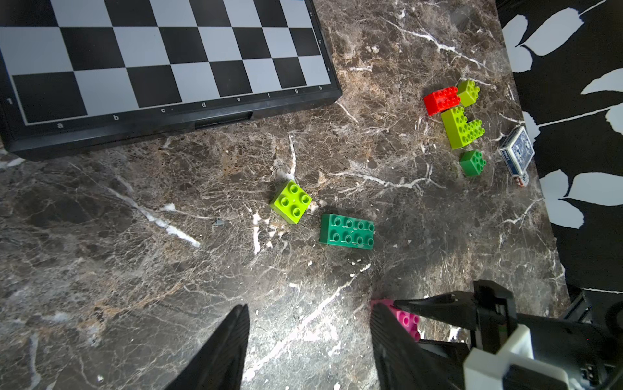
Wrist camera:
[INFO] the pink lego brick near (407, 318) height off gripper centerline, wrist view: Down by 14.0 centimetres
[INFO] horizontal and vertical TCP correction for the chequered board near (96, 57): Left by 15.8 centimetres, up by 9.6 centimetres
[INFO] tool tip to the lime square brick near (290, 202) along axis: 13.3 centimetres
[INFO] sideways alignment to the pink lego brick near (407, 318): Right by 11.2 centimetres
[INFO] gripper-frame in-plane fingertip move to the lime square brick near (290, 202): Left by 1.6 centimetres, down by 2.5 centimetres
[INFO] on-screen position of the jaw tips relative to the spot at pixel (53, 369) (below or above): Above
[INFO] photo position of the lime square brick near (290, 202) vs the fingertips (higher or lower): Higher
